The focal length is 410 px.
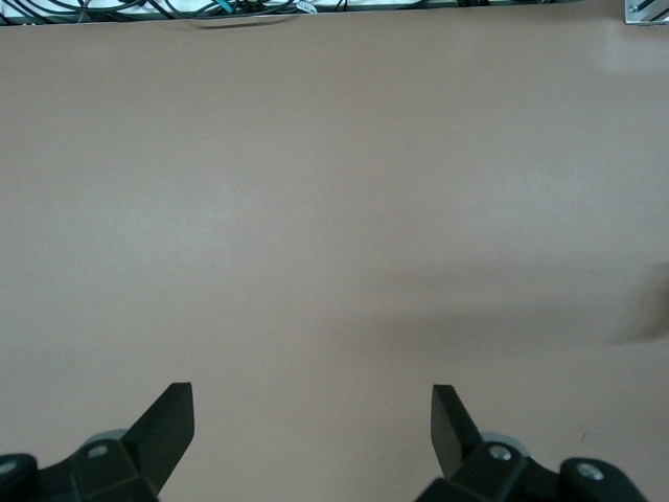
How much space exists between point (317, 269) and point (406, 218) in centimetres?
15.7

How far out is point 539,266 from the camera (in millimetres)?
633

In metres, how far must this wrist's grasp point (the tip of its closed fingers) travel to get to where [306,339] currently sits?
0.465

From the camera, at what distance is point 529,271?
63.2cm

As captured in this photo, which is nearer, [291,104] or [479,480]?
[479,480]

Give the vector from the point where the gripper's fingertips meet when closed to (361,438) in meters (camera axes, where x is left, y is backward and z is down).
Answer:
(-0.047, -0.464, 0.223)

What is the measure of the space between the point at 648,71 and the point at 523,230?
1.045 ft

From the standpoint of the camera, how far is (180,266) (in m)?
0.614

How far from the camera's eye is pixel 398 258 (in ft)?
2.049

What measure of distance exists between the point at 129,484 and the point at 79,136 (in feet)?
2.167

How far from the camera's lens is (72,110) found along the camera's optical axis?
60.3 cm

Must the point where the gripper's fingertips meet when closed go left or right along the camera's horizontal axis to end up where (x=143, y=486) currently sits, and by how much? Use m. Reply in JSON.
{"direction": "left", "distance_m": 0.032}

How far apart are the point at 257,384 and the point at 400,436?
238mm

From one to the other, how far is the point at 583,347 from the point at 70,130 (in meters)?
0.861

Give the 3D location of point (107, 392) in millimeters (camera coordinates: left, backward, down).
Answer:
(352, -614, 210)

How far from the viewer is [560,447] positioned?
0.639 meters

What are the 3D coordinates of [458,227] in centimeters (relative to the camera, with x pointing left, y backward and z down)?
(-18.7, -62.7, -4.3)

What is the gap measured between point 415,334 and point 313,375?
0.171 m

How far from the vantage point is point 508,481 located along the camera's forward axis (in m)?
0.094

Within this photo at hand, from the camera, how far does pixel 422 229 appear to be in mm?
625

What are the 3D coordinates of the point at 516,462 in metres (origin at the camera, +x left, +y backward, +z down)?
(-0.045, -0.100, 0.051)

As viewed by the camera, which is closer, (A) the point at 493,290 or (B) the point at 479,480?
(B) the point at 479,480

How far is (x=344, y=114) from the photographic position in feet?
2.025

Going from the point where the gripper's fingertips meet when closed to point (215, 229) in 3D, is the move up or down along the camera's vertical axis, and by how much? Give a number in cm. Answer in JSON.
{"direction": "up", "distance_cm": 10.2}

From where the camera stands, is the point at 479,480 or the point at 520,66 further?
the point at 520,66
